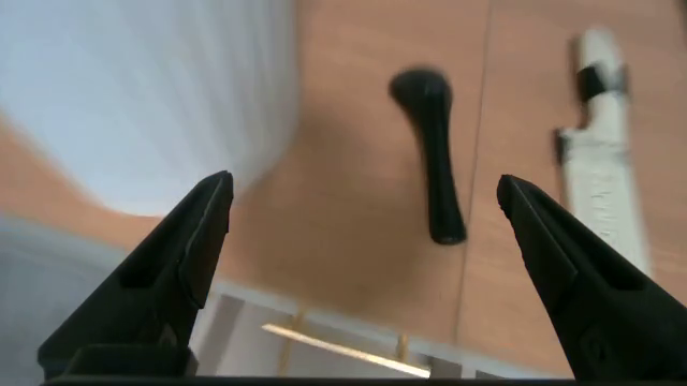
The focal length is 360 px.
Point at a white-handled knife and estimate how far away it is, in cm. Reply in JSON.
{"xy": [607, 183], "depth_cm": 22.6}
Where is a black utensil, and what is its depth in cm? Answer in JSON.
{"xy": [432, 150], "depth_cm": 22.3}
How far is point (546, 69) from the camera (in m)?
0.295
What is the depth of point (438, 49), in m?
0.294
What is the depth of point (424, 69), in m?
0.280
